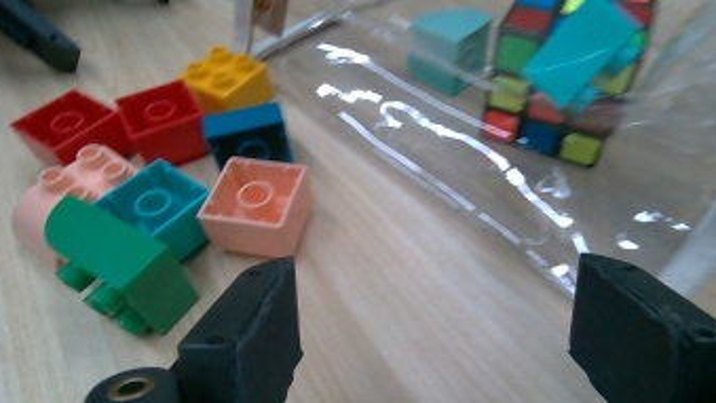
<question>left or right: which way does the green curved block at x=146, y=296 go to reach the square teal building block at x=450, y=30?
A. left
B. right</question>
<answer>B. right</answer>
<question>Is the green curved block at x=146, y=296 closer to the camera than the square teal building block at x=450, y=30? Select closer if so, farther if not.
A. closer
B. farther</question>
<answer>A. closer</answer>
<question>Relative to the photo, should the square teal building block at x=450, y=30 be pushed down or up so it arrives at the green curved block at x=146, y=296?
A. down
B. up</question>
<answer>A. down</answer>
<question>Is the green curved block at x=146, y=296 over 1 cm across?
A. Yes
B. No</question>
<answer>A. Yes</answer>
